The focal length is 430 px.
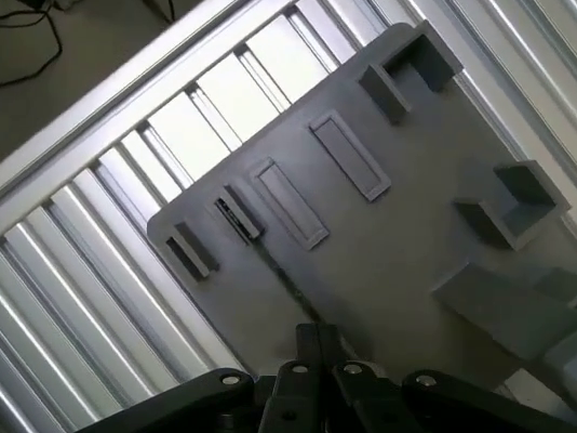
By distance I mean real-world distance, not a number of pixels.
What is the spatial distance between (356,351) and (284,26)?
0.208 metres

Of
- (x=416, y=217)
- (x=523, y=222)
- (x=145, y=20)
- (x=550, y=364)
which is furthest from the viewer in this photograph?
(x=145, y=20)

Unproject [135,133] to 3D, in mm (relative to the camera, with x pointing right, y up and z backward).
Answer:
(-98, 53, -270)

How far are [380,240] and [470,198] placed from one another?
6.1 centimetres

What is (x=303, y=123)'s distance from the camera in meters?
0.259

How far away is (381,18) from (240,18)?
90 mm

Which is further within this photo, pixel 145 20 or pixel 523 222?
pixel 145 20

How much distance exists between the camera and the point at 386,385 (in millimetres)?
100

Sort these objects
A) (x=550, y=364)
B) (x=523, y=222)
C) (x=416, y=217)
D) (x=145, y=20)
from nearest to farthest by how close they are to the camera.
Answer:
(x=550, y=364), (x=523, y=222), (x=416, y=217), (x=145, y=20)

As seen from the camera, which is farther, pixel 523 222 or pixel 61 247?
pixel 61 247

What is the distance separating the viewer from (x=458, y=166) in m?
0.259

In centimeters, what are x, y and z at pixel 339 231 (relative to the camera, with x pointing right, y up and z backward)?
(3.1, -0.9, -26.1)

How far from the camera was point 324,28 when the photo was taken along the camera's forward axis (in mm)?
265

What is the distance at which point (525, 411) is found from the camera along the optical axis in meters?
0.089

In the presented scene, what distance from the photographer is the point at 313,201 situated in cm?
26.0

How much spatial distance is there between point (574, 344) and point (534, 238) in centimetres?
14.3

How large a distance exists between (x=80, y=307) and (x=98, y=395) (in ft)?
0.193

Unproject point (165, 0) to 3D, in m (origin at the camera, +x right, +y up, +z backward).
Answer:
(-0.318, 0.560, -1.081)

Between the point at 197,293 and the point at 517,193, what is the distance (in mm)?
204

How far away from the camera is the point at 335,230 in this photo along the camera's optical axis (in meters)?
0.261

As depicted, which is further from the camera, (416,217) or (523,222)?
(416,217)

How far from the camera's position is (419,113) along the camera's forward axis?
0.847 ft

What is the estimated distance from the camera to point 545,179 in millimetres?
223
